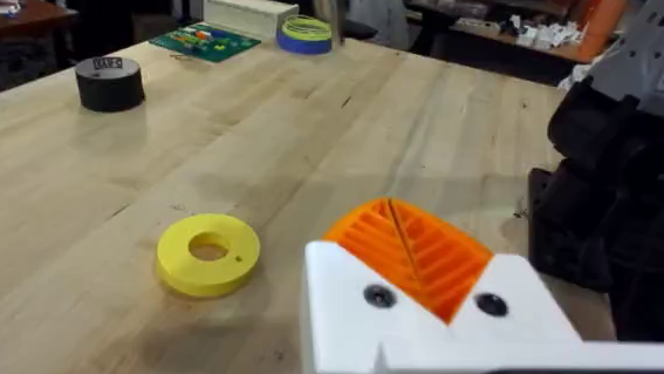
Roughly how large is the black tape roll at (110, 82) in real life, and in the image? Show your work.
Actual size ~ 8.2 cm
Opposite edges: (77, 88), (141, 79)
Size in pixels = sqrt((141 - 77)**2 + (88 - 79)**2) = 65 px
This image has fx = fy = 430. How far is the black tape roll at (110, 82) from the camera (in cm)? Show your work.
Depth = focal length * actual size / size in pixels = 430 * 8.2 / 65 = 54.2 cm
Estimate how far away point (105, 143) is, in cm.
51.6
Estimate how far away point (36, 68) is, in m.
2.65
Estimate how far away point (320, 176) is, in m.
0.50
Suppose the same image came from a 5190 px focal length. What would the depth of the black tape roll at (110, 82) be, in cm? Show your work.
Depth = focal length * actual size / size in pixels = 5190 * 8.2 / 65 = 654.7 cm
